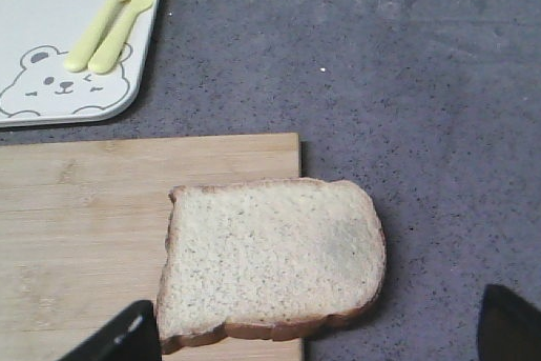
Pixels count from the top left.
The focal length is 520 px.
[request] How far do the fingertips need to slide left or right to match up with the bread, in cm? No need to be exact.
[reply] 3 centimeters left
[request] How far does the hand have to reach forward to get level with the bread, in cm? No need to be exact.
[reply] 19 centimeters
